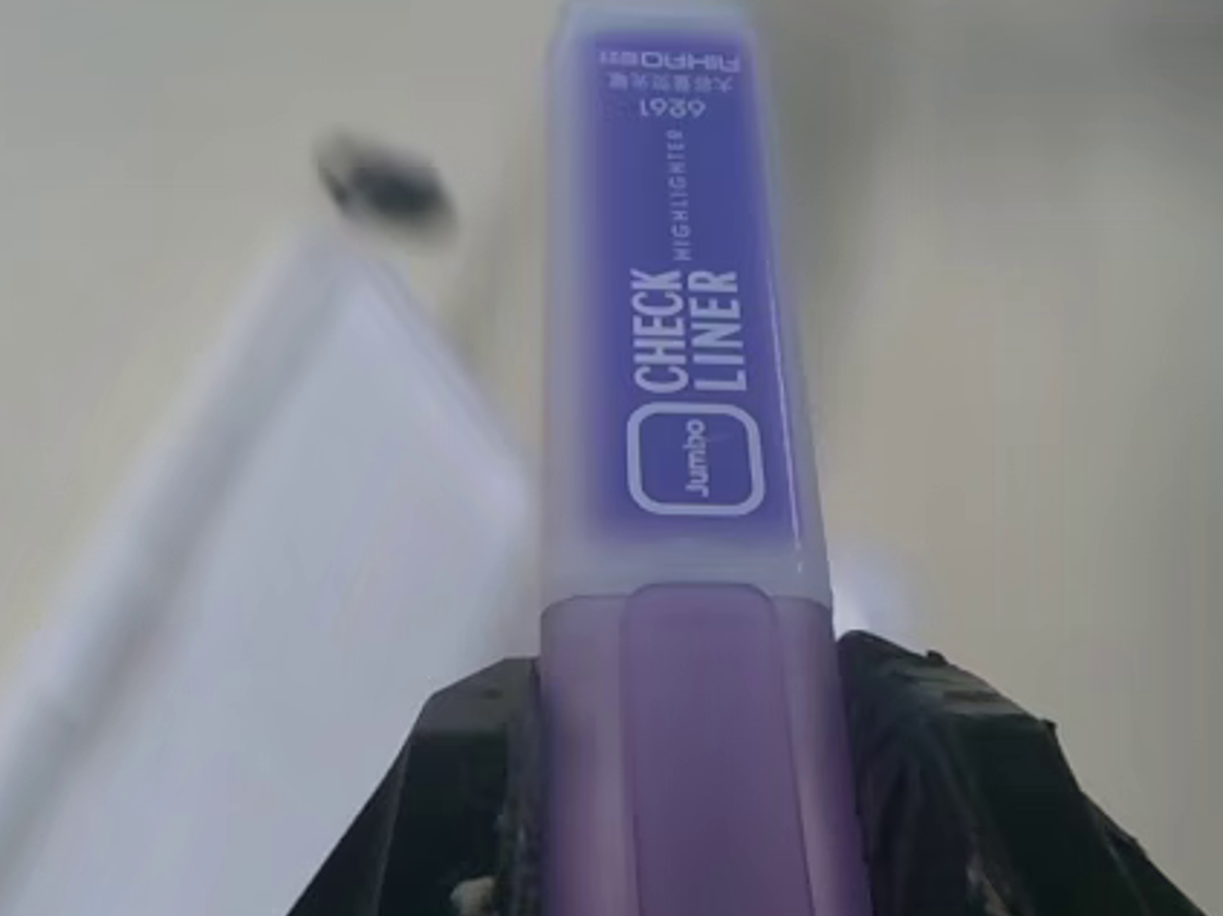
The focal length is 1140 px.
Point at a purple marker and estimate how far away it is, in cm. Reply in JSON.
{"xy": [706, 914], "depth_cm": 8.8}
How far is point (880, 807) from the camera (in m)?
0.087
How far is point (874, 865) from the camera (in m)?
0.089
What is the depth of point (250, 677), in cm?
27.3
